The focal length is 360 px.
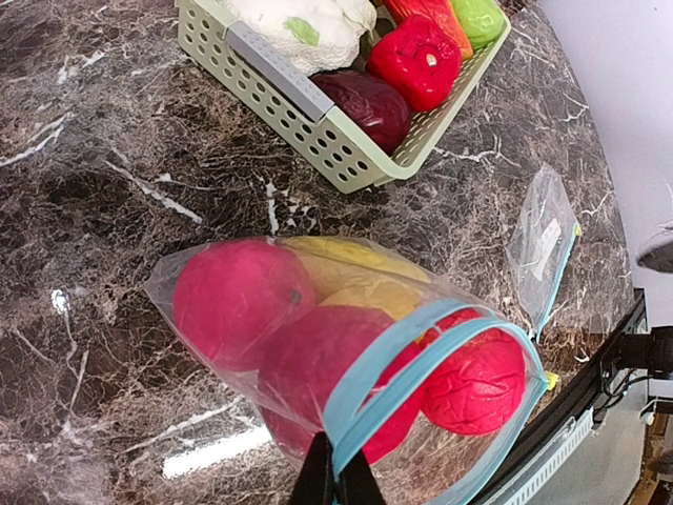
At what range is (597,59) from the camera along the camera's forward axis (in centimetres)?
54.4

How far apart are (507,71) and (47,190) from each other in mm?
552

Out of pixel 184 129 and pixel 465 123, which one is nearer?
pixel 184 129

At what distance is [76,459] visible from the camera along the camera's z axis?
182 mm

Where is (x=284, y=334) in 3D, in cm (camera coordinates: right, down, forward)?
(-1.8, 3.3, 14.6)

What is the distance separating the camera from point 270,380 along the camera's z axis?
0.14 m

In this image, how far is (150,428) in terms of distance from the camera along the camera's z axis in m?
0.21

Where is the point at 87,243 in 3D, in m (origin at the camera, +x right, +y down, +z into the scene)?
(-0.162, -0.007, 0.207)

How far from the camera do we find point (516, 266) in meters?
0.37

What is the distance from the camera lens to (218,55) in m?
0.22

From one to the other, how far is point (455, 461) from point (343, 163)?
1.009 feet

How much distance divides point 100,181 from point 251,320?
16.0 centimetres

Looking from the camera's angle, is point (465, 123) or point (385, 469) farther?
point (465, 123)

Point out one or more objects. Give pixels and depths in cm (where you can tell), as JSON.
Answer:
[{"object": "pale green slatted basket", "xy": [315, 121]}, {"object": "red pepper", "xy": [421, 58], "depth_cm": 24.0}]

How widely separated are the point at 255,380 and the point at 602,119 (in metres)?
0.83

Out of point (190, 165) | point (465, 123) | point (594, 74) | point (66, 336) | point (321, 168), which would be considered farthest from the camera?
point (594, 74)

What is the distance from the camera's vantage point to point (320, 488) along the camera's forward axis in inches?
2.50

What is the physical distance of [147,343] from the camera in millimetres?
218
